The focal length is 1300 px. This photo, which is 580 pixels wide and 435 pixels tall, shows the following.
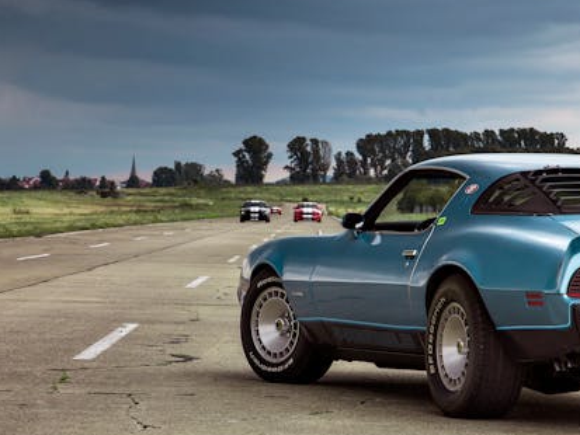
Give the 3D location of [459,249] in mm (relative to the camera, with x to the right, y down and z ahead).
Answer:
(968, 180, 7425)

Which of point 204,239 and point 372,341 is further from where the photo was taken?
point 204,239

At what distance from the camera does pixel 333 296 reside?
8668 millimetres

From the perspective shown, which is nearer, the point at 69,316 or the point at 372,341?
the point at 372,341

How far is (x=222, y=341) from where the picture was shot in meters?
12.2

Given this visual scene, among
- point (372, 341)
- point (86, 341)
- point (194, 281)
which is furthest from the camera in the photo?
point (194, 281)

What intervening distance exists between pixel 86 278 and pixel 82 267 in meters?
3.38

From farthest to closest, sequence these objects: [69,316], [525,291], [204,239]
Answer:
[204,239] → [69,316] → [525,291]

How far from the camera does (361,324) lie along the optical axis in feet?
27.6

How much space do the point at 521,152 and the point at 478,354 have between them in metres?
2.06

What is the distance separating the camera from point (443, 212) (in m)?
7.87

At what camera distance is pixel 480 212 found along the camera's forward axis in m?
7.58

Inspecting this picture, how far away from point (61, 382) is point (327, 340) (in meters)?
1.90

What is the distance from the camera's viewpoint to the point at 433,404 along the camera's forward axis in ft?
27.0

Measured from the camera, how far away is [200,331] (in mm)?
13122

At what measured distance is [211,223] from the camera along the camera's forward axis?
229 ft

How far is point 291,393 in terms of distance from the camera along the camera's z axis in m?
8.75

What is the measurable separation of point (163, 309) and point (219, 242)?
24.5 metres

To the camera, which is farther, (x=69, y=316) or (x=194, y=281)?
(x=194, y=281)

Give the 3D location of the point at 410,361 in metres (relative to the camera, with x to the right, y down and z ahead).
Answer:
(0.75, 0.90, 8.14)

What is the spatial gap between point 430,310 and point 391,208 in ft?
4.07

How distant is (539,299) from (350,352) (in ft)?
7.33

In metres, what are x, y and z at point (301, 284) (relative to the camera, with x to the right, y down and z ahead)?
(0.08, 0.46, 9.01)
